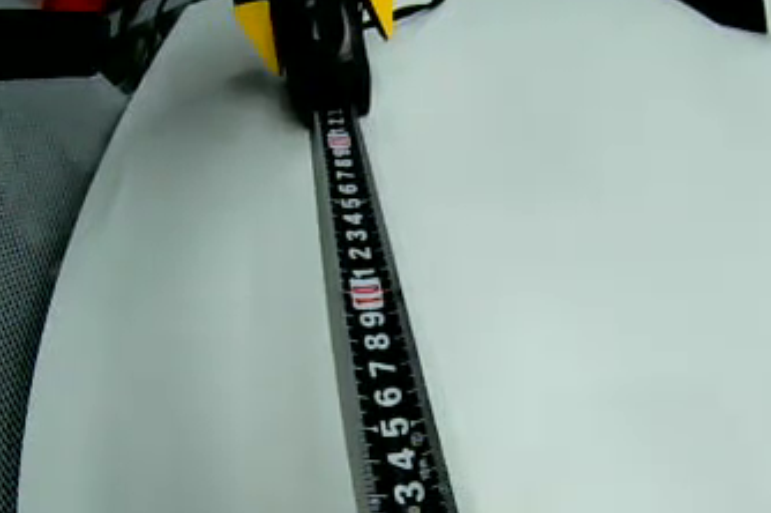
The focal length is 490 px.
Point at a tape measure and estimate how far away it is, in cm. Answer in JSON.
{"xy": [407, 493], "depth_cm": 13.2}
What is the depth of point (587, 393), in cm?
15.1
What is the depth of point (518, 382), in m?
0.155
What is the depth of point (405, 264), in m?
0.187
